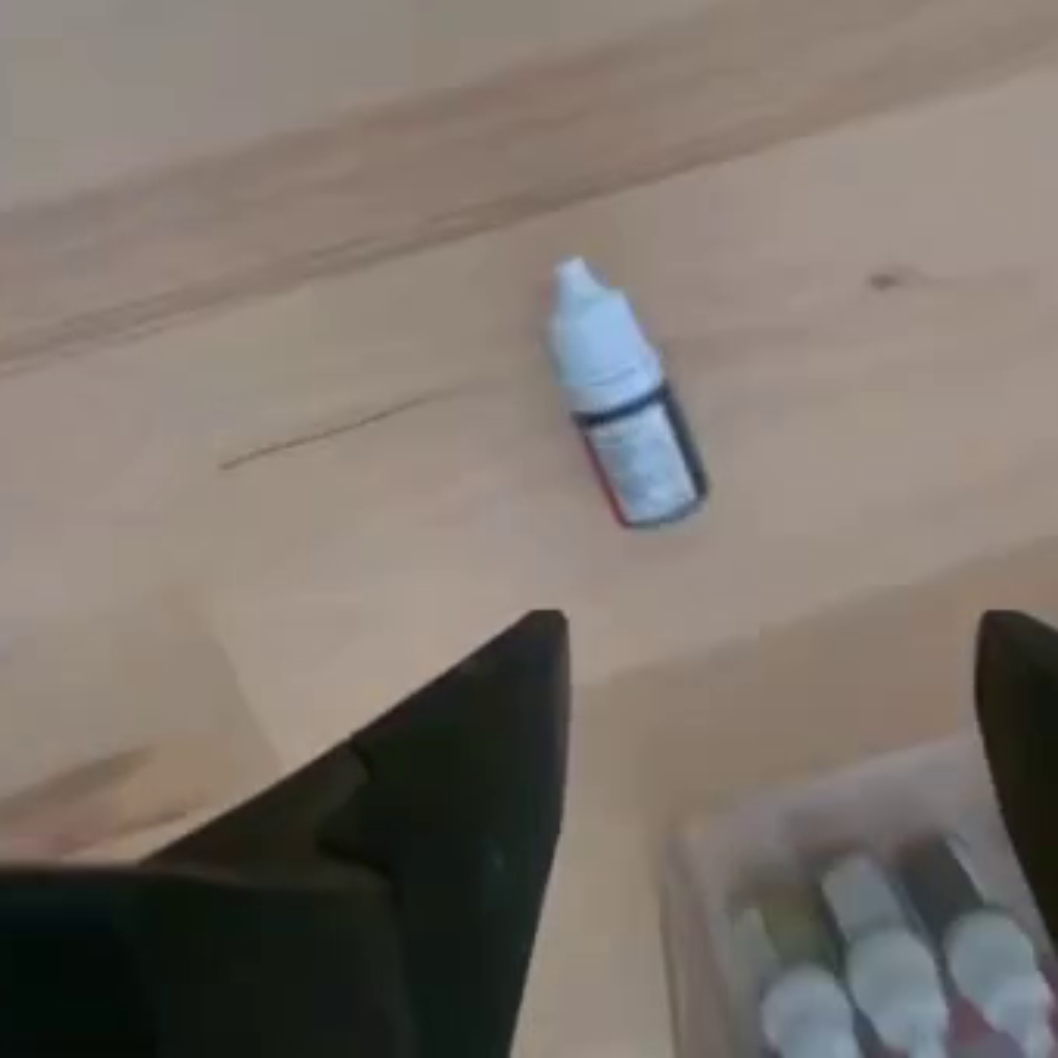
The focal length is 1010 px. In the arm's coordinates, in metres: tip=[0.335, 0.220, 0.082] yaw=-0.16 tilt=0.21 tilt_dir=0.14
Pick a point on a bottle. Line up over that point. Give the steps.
Bottle: at (630, 418)
Where the gripper would land: (635, 485)
Gap right in the picture ≈ -0.001 m
Gap up in the picture ≈ 0.012 m
Picture right, in the arm's axes = (cos(yaw), sin(yaw)) = (cos(-0.16), sin(-0.16)) = (0.987, -0.159)
Picture up, in the arm's axes = (-sin(yaw), cos(yaw)) = (0.159, 0.987)
Move = gap right * picture right + gap up * picture up = -0.001 * (0.987, -0.159) + 0.012 * (0.159, 0.987) = (0.001, 0.012) m
New position = tip + move = (0.335, 0.220) + (0.001, 0.012) = (0.336, 0.232) m
Distance to move = sqrt(0.001^2 + 0.012^2) = 0.012 m
Lined up already (within 0.02 m)? 0.012 < 0.02, so yes
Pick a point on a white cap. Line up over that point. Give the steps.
White cap: at (608, 359)
Where the gripper would land: (635, 485)
Gap right in the picture ≈ -0.004 m
Gap up in the picture ≈ 0.022 m
Picture right, in the arm's axes = (cos(yaw), sin(yaw)) = (cos(-0.16), sin(-0.16)) = (0.987, -0.159)
Picture up, in the arm's axes = (-sin(yaw), cos(yaw)) = (0.159, 0.987)
Move = gap right * picture right + gap up * picture up = -0.004 * (0.987, -0.159) + 0.022 * (0.159, 0.987) = (0.000, 0.022) m
New position = tip + move = (0.335, 0.220) + (0.000, 0.022) = (0.335, 0.242) m
Distance to move = sqrt(0.000^2 + 0.022^2) = 0.022 m
Lined up already (within 0.02 m)? 0.022 >= 0.02, so no
